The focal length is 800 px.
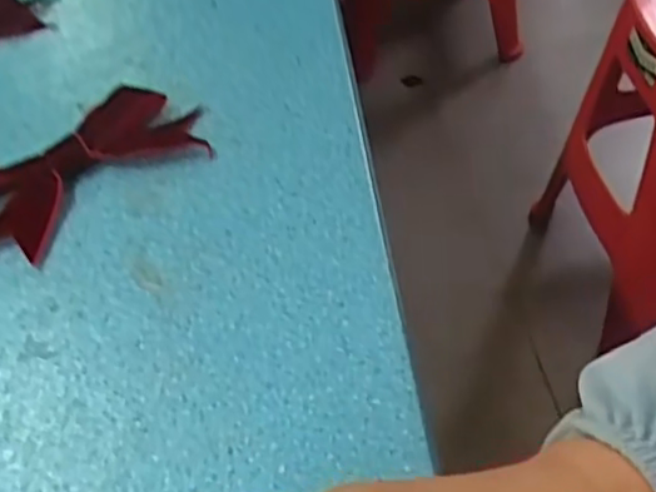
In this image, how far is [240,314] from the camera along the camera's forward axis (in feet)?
1.269

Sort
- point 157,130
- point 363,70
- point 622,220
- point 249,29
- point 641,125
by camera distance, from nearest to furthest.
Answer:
point 157,130 → point 249,29 → point 622,220 → point 641,125 → point 363,70

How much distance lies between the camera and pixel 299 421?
1.135 feet

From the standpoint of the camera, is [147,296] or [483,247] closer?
[147,296]

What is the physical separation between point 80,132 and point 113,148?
0.068 feet

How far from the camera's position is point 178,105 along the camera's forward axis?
48.4cm

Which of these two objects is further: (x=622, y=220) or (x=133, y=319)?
(x=622, y=220)

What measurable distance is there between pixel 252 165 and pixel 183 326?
11.0cm

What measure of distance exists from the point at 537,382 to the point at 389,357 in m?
0.870

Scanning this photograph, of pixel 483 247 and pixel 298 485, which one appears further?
pixel 483 247

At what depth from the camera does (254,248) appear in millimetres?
414

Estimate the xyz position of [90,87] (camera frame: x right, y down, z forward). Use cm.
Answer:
(-14.9, -10.0, 51.0)

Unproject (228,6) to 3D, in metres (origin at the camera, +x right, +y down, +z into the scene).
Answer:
(-0.069, -0.167, 0.564)

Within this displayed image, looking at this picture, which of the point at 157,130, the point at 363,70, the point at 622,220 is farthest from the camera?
the point at 363,70

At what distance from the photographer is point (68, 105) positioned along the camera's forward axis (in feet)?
1.637

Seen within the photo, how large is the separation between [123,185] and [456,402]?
803 mm

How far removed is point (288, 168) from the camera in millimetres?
446

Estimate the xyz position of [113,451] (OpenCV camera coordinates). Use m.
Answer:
(-0.091, 0.087, 0.345)

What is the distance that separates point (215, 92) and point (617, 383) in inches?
11.76

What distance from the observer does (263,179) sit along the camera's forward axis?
1.451 feet

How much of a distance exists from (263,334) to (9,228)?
153 millimetres

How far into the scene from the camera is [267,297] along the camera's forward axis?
39.3cm

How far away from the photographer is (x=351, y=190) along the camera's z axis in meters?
0.432
